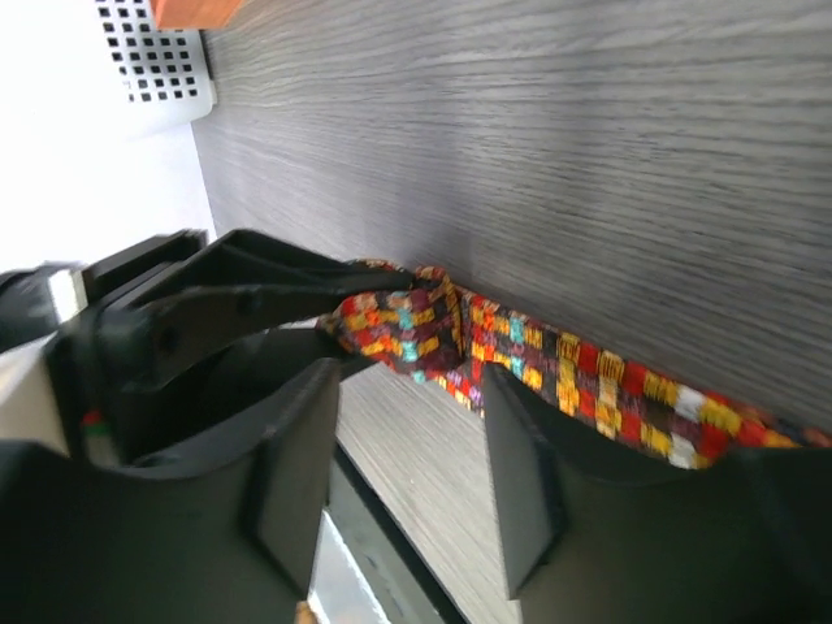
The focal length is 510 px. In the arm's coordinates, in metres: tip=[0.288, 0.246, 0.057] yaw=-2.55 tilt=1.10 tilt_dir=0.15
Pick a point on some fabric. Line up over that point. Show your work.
Fabric: pixel (434, 332)
Spot straight below the gripper: (516, 338)
Offset right in the picture ≈ -0.026 m
Offset up in the picture ≈ -0.007 m
Picture right, in the arm's axes = (cos(yaw), sin(yaw)) = (cos(-2.55), sin(-2.55)) = (-0.830, -0.558)
Picture up, in the arm's axes = (-sin(yaw), cos(yaw)) = (0.558, -0.830)
Move = offset right * picture right + offset up * picture up = -0.026 * (-0.830, -0.558) + (-0.007) * (0.558, -0.830) = (0.018, 0.020) m
New position = tip + move = (0.288, 0.246) + (0.018, 0.020) = (0.306, 0.266) m
Length of the move = sqrt(0.018^2 + 0.020^2) = 0.027 m
Lined up before moving (within 0.02 m)? 0.027 >= 0.02, so no
